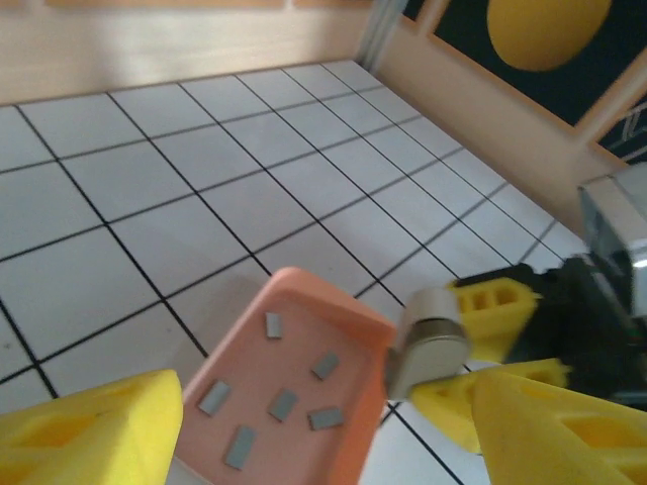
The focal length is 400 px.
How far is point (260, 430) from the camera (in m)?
0.303
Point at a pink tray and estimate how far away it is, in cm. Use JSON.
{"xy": [325, 320], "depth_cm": 38.4}
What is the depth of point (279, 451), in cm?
29.8
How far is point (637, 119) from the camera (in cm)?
60.3
